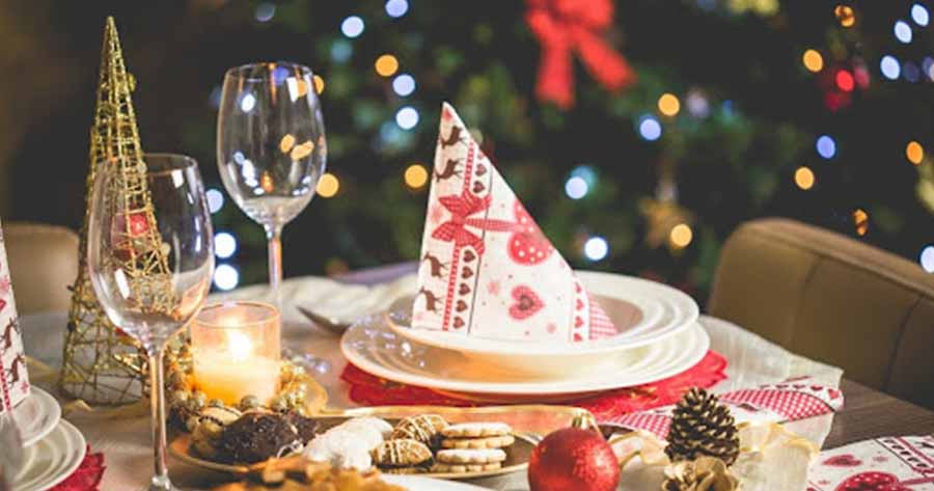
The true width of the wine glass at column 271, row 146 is 0.3 feet.
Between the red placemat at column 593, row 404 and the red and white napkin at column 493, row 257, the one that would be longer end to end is the red placemat.
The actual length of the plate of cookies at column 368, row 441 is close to 0.9 feet.
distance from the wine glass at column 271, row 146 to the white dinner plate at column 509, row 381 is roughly 0.9 feet
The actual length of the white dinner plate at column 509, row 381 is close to 0.9 feet.
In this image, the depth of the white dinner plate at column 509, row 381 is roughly 5.0 feet.
